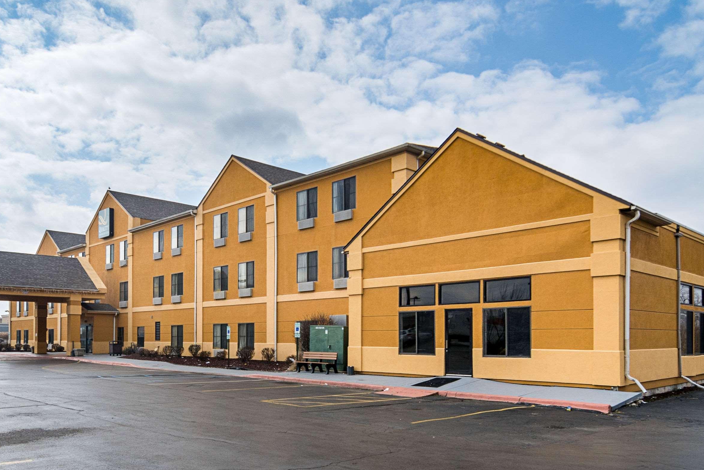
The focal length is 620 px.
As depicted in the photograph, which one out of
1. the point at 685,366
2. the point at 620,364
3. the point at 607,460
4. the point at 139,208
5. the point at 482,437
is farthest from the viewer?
the point at 139,208

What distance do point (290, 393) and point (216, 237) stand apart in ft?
69.0

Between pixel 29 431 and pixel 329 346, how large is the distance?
51.3 ft

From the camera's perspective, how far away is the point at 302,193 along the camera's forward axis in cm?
3164

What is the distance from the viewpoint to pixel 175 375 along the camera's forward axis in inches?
1026

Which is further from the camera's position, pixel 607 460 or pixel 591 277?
pixel 591 277

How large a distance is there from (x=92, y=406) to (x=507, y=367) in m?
11.9

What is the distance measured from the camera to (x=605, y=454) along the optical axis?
32.1 feet

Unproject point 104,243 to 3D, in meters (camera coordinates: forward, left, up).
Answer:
(51.70, 20.83, -0.75)

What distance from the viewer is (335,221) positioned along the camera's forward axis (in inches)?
1163

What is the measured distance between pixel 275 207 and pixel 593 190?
1908 centimetres

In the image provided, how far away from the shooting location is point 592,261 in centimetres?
1759

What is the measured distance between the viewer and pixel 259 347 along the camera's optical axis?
111 feet

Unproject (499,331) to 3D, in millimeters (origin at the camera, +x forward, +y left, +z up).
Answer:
(19655, -4590, -3000)

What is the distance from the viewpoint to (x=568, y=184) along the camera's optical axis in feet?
60.2

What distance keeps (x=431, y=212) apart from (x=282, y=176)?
16060 mm

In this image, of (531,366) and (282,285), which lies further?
(282,285)

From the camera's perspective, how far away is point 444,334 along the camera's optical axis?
2119 cm

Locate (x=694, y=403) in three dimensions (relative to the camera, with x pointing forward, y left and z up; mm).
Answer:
(16751, -8993, -4436)

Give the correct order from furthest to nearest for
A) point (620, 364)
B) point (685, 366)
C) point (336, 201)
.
point (336, 201), point (685, 366), point (620, 364)

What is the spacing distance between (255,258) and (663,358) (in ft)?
70.6

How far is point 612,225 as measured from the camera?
1722cm

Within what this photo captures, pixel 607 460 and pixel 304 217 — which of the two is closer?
pixel 607 460
